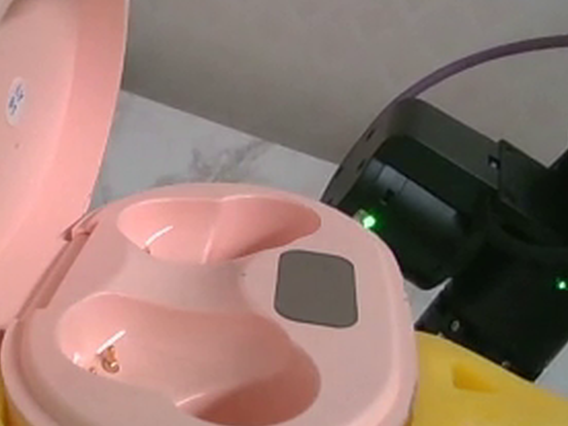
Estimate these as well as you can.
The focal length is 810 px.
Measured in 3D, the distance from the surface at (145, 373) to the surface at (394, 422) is 25mm.
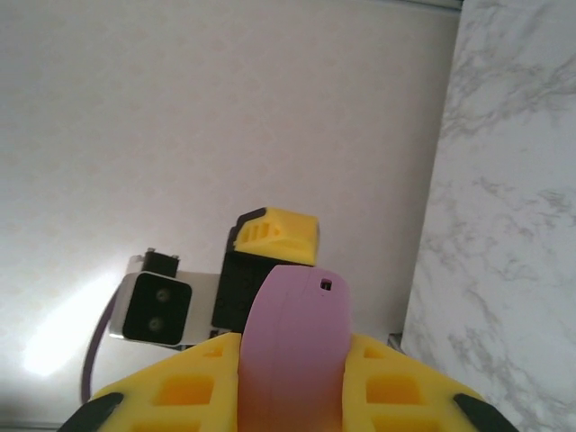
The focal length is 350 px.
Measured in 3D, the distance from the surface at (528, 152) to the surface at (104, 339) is 855mm.
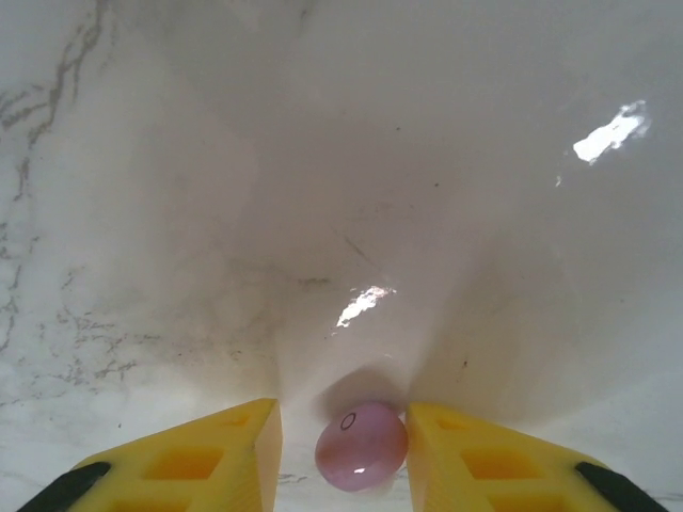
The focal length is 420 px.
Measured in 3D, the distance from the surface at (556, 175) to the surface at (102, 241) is 80mm.
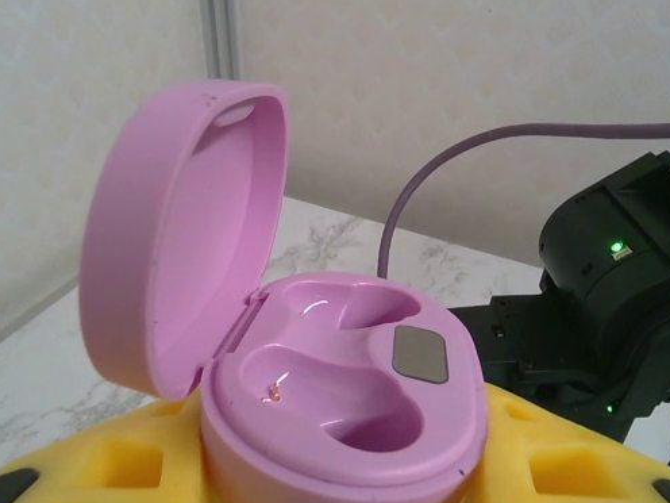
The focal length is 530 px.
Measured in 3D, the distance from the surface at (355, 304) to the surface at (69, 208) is 600mm.
